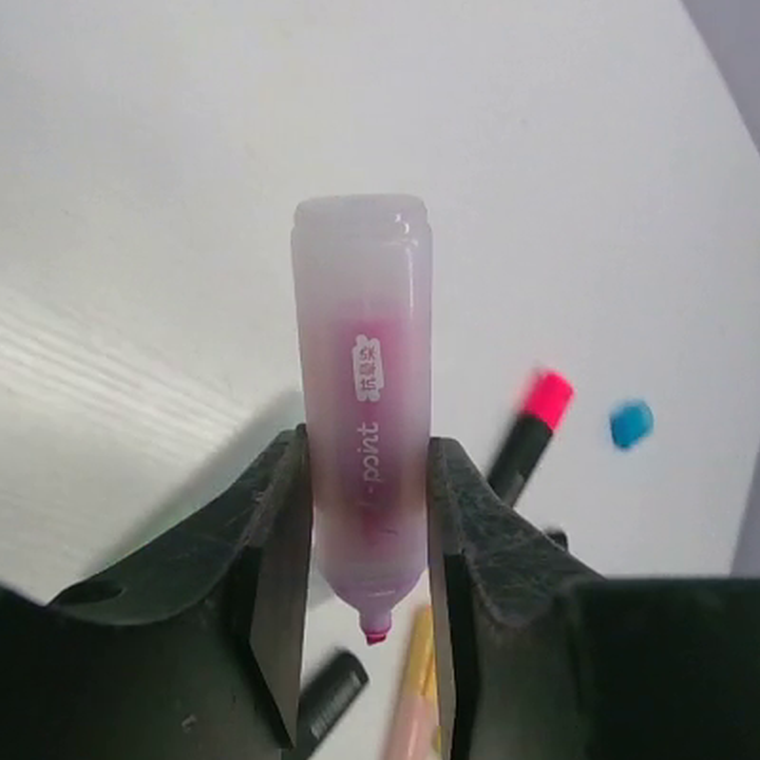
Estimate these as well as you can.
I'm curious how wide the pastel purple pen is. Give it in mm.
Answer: 22 millimetres.
